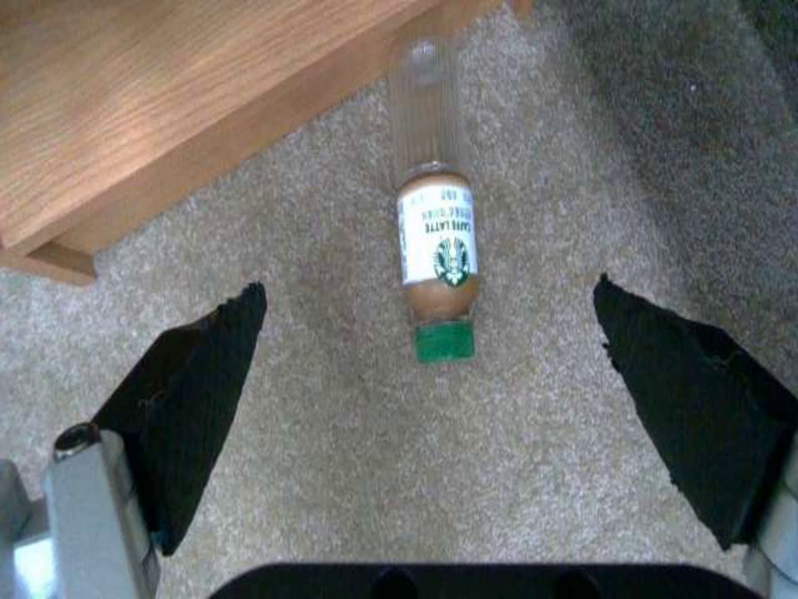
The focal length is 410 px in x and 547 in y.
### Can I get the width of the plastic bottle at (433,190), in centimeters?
approx. 5.2 centimeters

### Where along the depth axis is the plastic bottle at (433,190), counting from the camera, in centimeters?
approx. 27.0 centimeters

